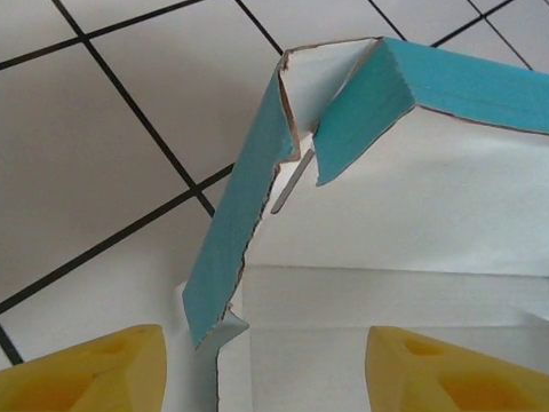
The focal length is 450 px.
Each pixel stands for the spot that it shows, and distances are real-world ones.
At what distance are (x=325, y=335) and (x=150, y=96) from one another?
0.147 m

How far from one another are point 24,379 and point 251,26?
246mm

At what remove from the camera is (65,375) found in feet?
0.233

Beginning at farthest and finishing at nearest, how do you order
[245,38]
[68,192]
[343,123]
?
[245,38]
[68,192]
[343,123]

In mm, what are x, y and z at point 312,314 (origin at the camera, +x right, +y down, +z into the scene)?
(18, 51, 218)

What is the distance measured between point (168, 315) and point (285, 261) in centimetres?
6.0

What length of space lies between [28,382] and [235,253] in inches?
2.82

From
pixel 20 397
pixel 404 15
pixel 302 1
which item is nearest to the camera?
pixel 20 397

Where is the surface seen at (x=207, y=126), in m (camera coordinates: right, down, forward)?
(-0.035, -0.042, 0.234)

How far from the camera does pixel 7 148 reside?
19.3 centimetres

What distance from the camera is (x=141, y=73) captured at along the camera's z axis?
0.759 feet

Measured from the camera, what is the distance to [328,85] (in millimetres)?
122

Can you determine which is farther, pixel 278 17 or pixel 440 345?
pixel 278 17

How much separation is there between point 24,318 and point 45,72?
11.6cm

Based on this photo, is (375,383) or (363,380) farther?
(363,380)

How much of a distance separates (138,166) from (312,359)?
121 millimetres

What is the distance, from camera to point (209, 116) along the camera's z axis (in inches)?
9.35

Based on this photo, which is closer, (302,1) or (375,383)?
(375,383)

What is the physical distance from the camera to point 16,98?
0.663 ft

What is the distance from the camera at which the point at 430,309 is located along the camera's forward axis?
0.244 meters

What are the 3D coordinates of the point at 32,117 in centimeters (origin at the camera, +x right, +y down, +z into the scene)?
(-11.1, -4.1, 20.2)

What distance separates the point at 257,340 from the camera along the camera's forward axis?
20.4cm

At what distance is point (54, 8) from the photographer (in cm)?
22.6
